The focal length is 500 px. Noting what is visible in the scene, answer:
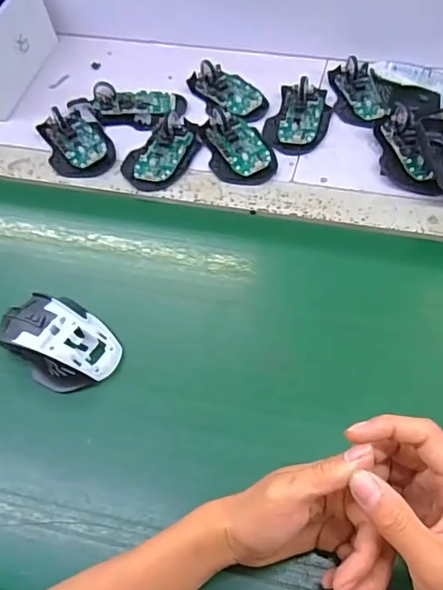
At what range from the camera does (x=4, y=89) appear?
2.240ft

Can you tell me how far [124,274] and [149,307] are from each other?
4.7 cm

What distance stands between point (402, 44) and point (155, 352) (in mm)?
723

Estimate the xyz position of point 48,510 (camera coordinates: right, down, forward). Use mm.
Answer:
(-131, 164, 371)

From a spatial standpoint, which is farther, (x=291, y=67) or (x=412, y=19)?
(x=412, y=19)

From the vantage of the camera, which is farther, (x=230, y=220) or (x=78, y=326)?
(x=230, y=220)

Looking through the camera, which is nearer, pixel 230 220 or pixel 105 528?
pixel 105 528

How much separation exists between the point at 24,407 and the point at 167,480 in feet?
0.459

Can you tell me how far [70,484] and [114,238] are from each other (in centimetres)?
26.0

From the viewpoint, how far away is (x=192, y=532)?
0.289 metres

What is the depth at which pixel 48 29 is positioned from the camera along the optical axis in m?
0.759

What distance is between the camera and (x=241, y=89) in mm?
663

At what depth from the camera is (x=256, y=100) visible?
65.0 centimetres

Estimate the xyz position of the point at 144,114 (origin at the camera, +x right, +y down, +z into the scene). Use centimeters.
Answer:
(-9.1, -21.5, 65.2)

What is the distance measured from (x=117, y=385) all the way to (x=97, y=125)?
363mm

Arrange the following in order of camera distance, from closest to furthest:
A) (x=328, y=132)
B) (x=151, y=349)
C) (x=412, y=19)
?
(x=151, y=349), (x=328, y=132), (x=412, y=19)

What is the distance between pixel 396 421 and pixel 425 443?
2.1cm

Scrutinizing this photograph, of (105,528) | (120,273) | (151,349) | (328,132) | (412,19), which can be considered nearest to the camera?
(105,528)

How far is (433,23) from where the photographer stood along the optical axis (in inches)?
33.17

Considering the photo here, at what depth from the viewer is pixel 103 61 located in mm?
748

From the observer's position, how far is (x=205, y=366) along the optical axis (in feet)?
1.472

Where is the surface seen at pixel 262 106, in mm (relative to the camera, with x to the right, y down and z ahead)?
(53, -228, 647)

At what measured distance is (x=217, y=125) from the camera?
24.19 inches
